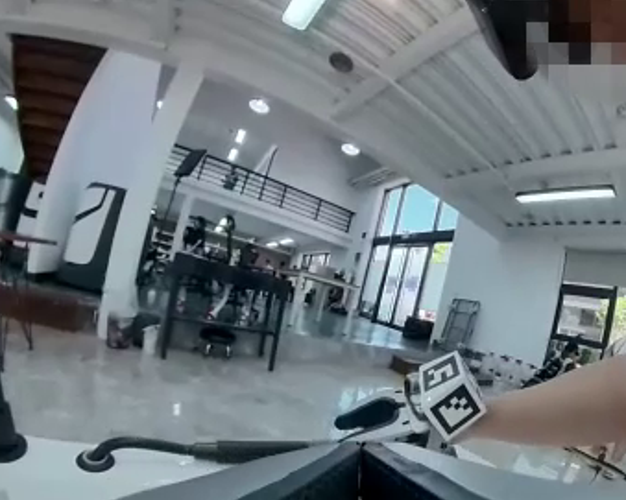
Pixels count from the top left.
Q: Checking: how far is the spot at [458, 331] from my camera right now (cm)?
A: about 455 centimeters
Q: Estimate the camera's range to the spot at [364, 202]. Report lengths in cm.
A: about 502 centimeters
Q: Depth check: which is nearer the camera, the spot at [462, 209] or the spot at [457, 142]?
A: the spot at [457, 142]
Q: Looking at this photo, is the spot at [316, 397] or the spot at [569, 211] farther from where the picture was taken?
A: the spot at [569, 211]
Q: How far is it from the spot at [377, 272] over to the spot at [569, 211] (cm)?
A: about 336 centimeters
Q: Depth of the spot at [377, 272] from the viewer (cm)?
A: about 488 centimeters
